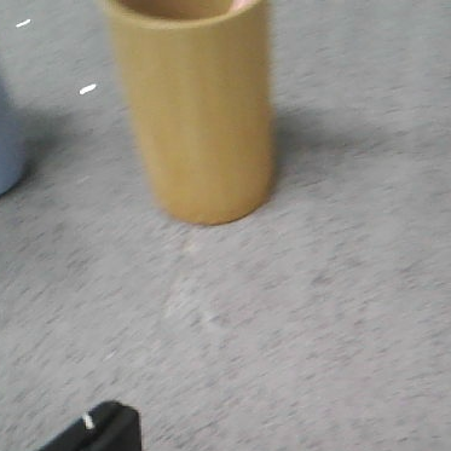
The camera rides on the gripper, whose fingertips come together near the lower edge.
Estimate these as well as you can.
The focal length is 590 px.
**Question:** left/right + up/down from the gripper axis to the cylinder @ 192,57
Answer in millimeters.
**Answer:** 58 to the left, then 68 up

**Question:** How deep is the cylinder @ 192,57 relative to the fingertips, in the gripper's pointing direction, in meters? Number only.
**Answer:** 0.191

